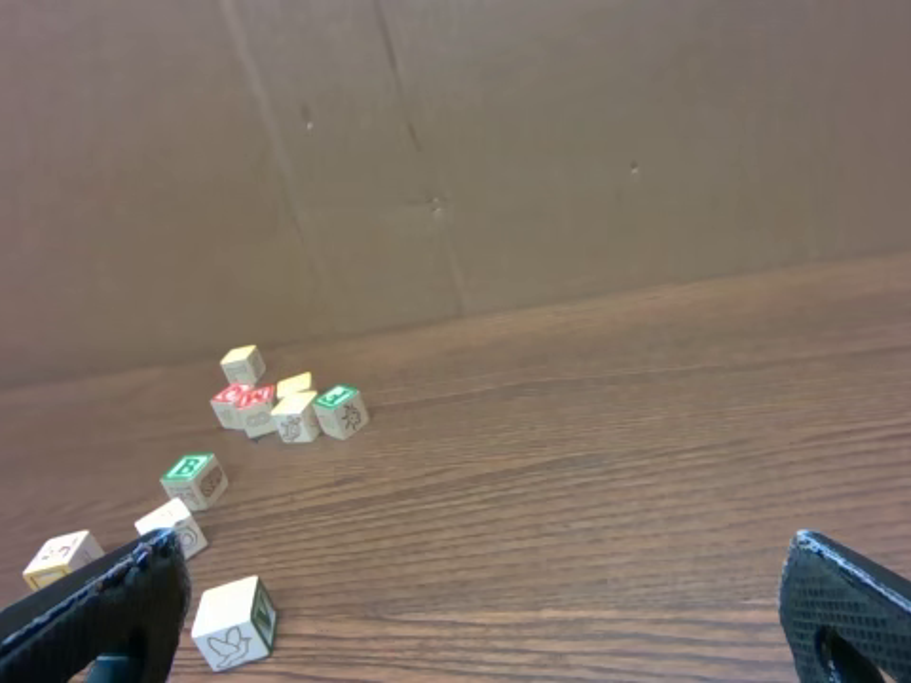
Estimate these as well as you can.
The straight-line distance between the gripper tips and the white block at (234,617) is 26.8 centimeters.
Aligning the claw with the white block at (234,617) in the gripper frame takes 12.5 centimeters to the left and 18.5 centimeters down.
